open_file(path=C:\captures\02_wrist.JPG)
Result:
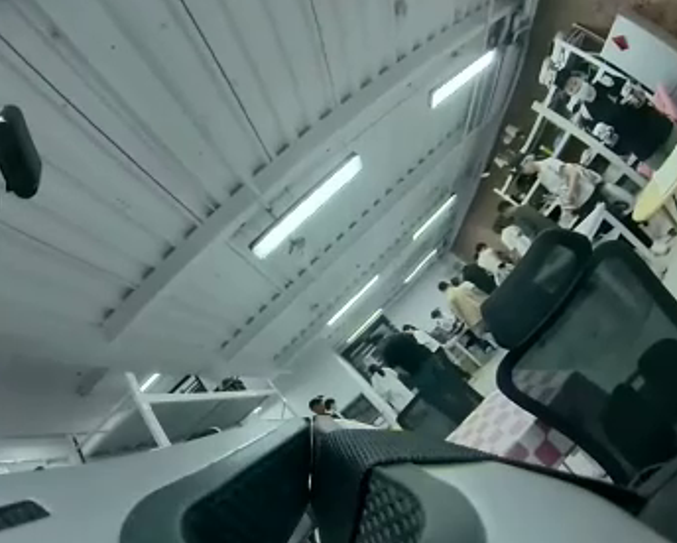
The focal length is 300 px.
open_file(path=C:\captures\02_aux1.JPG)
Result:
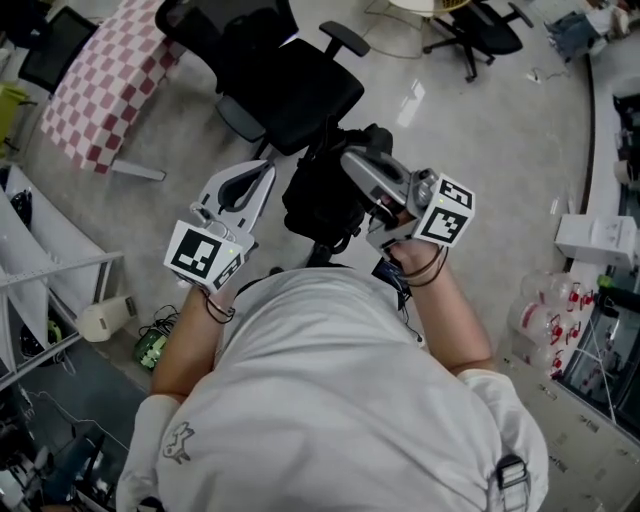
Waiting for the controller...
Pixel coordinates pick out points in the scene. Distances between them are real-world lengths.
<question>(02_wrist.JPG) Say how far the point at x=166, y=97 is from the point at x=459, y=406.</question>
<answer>distance from the point at x=166, y=97 to the point at x=459, y=406 is roughly 244 cm</answer>
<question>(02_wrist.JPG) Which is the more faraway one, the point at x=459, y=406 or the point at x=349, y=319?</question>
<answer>Between the point at x=459, y=406 and the point at x=349, y=319, the greater distance from the camera belongs to the point at x=349, y=319.</answer>
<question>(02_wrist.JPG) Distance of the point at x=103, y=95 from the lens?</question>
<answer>The point at x=103, y=95 sits 109 cm from the camera.</answer>
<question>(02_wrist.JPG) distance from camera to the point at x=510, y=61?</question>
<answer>The camera sees the point at x=510, y=61 at a depth of 340 cm.</answer>
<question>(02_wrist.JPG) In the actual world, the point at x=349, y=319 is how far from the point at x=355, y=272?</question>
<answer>The actual distance between the point at x=349, y=319 and the point at x=355, y=272 is close to 80 cm.</answer>
